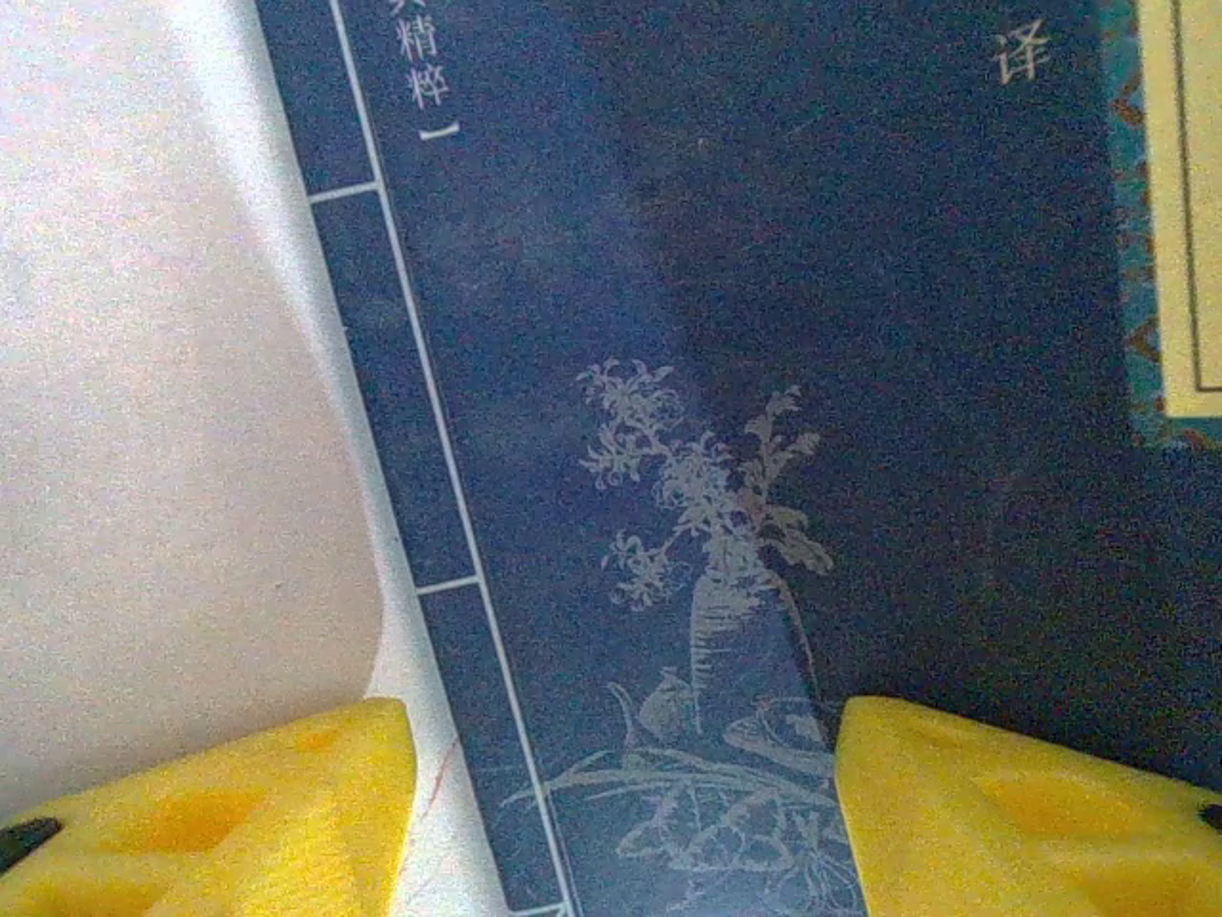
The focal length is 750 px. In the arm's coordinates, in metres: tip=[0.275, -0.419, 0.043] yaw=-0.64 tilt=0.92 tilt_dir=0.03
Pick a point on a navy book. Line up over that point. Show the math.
Navy book: pixel (802, 383)
Where the gripper would land: (613, 733)
Error right in the picture ≈ 0.008 m
Error up in the picture ≈ 0.042 m
Picture right, in the arm's axes = (cos(yaw), sin(yaw)) = (cos(-0.64), sin(-0.64)) = (0.802, -0.597)
Picture up, in the arm's axes = (-sin(yaw), cos(yaw)) = (0.597, 0.802)
Move = error right * picture right + error up * picture up = 0.008 * (0.802, -0.597) + 0.042 * (0.597, 0.802) = (0.031, 0.029) m
New position = tip + move = (0.275, -0.419) + (0.031, 0.029) = (0.306, -0.390) m
Distance to move = sqrt(0.031^2 + 0.029^2) = 0.042 m
Already lined up (within 0.02 m)? 0.042 >= 0.02, so no
